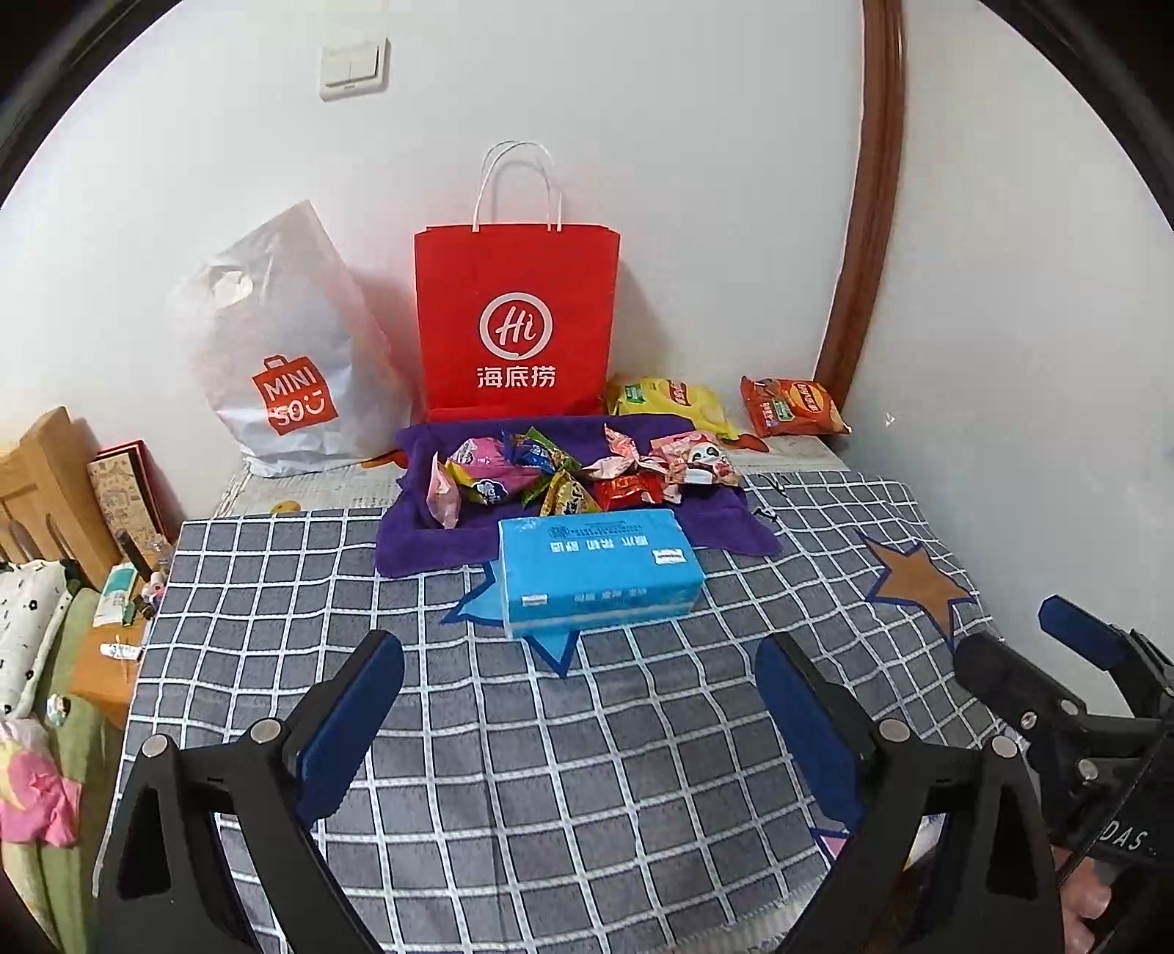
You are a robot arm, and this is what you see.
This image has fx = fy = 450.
Tell me the coordinates of the blue tissue pack in the camera's frame of reference, where the axes are x right, y down, z forward, in cm.
(1.5, 4.8, 33.8)
